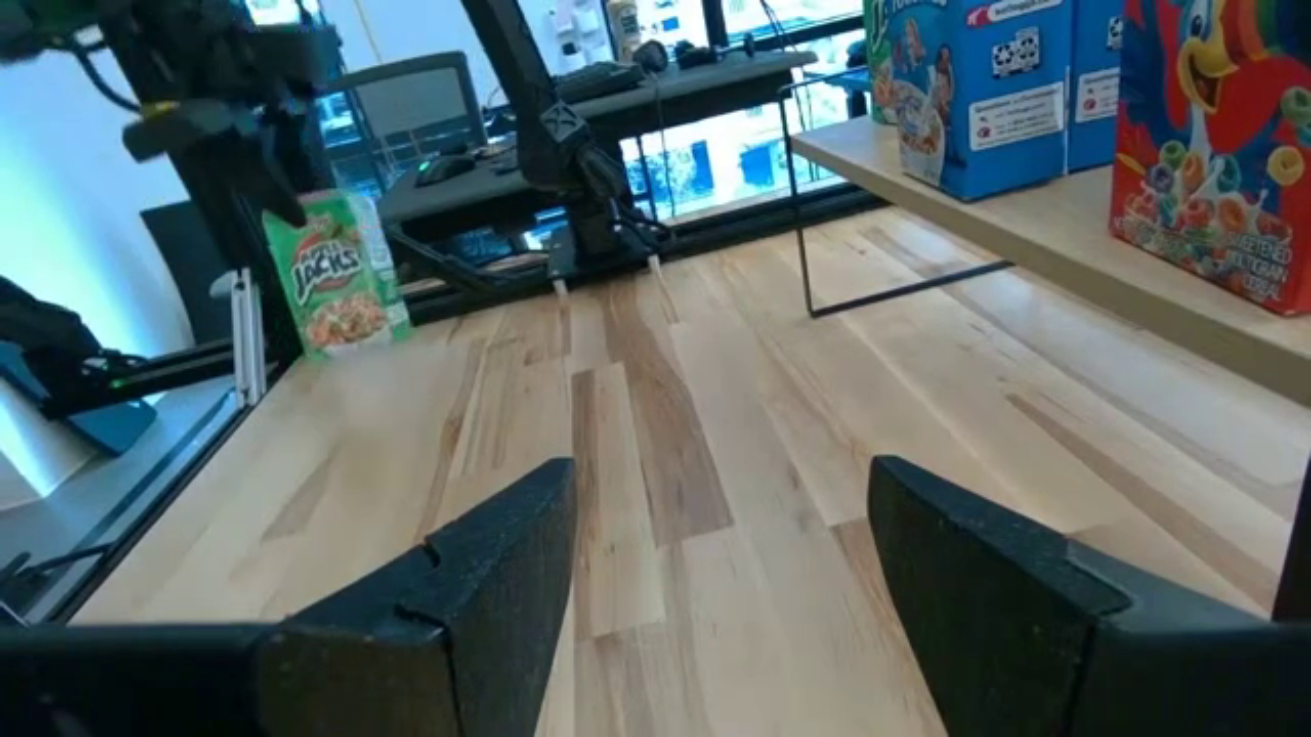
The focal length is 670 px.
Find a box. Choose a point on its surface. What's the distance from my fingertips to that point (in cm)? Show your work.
Where the fingertips would meet: pixel (733, 483), depth ≈ 10.9 cm
Box: pixel (980, 54), depth ≈ 24.6 cm
Forward = object depth - fingertip depth = 24.6 - 10.9 = 13.7 cm
Right of the fingertips ≈ 10.5 cm
Down from the fingertips ≈ -13.6 cm
Straight-line distance = √(forward² + right² + down²) = √(13.7² + 10.5² + (-13.6)²) = 22.0 cm
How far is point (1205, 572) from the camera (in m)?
0.268
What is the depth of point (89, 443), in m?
2.755
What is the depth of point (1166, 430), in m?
0.344
